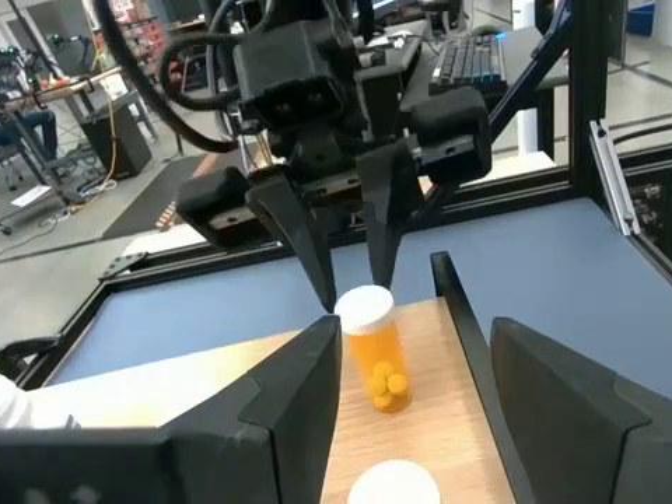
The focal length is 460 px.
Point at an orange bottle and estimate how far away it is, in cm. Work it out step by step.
Location: (364, 307)
Edges: (357, 287), (403, 408)
Span in pixels = √((403 - 357)² + (408 - 287)²) = 129 px
Real span ≈ 6.2 cm
Distance from the camera = focal length × real span / span in pixels = 460 × 6.2 / 129 = 22.1 cm
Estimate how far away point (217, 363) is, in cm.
27.9
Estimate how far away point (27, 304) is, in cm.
255.2
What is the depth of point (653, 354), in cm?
39.1
